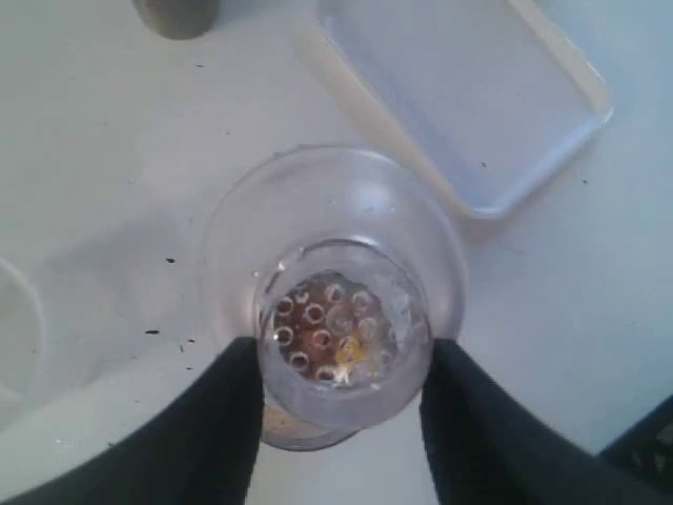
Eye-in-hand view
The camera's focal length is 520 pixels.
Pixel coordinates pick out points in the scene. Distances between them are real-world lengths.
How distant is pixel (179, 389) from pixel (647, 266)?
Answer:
39.5 centimeters.
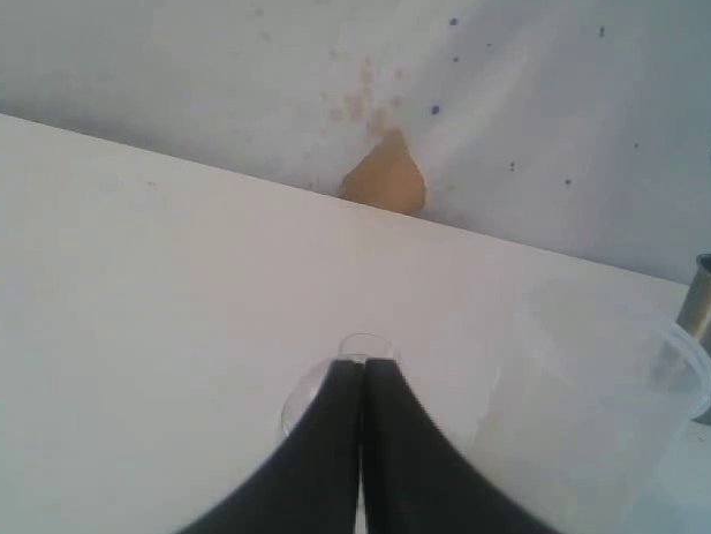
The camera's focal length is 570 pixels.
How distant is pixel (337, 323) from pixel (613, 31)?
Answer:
41.7 centimeters.
